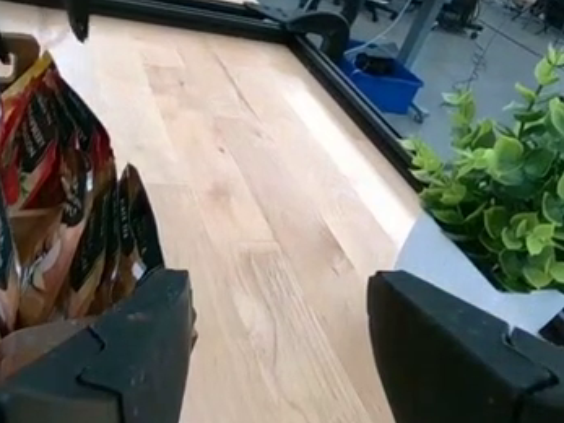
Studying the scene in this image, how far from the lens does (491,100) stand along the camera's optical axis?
342.7 centimetres

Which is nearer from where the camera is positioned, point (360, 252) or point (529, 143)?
point (529, 143)

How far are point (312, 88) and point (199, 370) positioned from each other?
395mm

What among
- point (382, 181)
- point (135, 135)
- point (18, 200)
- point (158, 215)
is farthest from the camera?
point (382, 181)

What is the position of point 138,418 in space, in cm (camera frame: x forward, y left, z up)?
(6.5, 1.8, -2.6)

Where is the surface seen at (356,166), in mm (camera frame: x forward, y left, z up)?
(468, -64, 40)

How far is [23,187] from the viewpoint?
20.7 centimetres

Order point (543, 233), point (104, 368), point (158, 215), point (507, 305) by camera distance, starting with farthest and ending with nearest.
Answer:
point (158, 215) > point (507, 305) > point (543, 233) > point (104, 368)

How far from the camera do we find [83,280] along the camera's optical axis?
0.615 feet

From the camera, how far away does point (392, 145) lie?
497mm

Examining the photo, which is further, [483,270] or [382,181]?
[382,181]

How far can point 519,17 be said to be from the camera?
4.871 meters

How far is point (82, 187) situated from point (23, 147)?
4.7 centimetres

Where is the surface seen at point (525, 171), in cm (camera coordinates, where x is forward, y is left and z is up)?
(24.5, -10.8, 1.8)

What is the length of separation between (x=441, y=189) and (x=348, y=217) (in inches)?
4.85

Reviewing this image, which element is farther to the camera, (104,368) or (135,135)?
(135,135)

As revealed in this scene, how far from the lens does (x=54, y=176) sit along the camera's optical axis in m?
0.208

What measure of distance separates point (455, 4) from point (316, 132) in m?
4.442

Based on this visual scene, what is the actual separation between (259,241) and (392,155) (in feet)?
0.673

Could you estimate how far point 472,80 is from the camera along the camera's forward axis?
142.79 inches

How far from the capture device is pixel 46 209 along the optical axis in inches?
8.08

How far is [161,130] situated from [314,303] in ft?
0.623

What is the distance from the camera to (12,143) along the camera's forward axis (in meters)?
0.218
